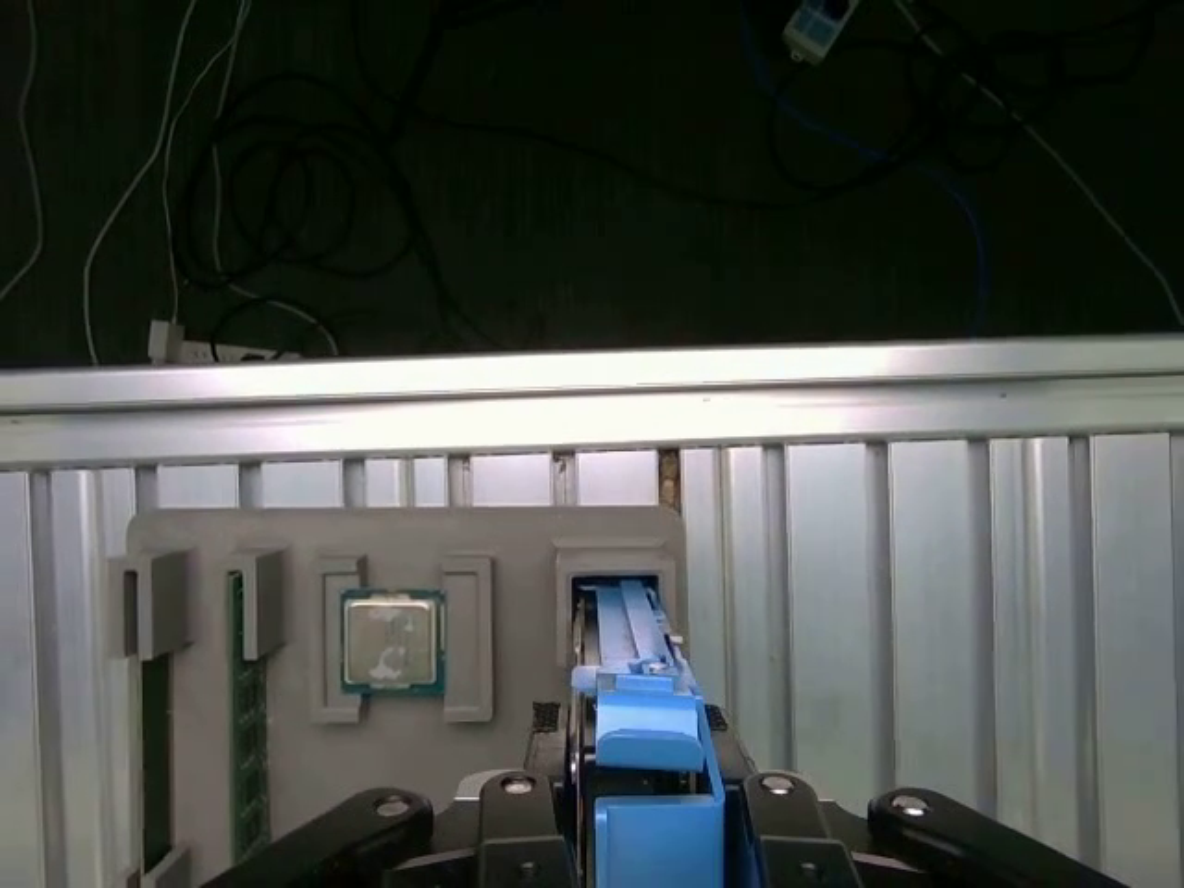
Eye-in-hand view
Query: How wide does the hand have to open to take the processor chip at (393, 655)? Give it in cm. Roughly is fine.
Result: 3 cm
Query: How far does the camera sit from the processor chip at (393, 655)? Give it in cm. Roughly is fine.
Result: 26 cm
